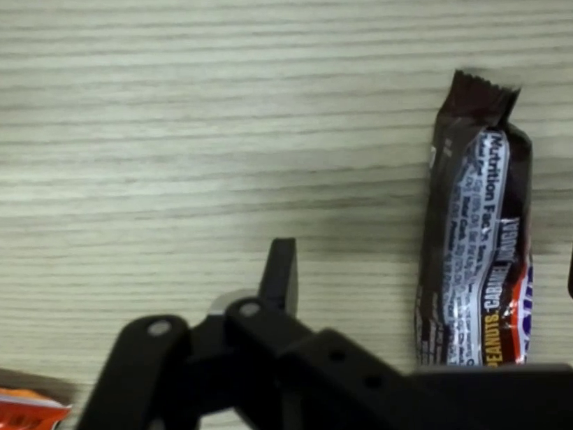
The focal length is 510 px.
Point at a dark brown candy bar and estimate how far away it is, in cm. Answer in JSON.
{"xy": [481, 218], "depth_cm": 15.4}
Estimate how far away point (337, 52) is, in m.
0.165
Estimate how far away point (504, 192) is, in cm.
15.1
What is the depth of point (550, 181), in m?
0.176
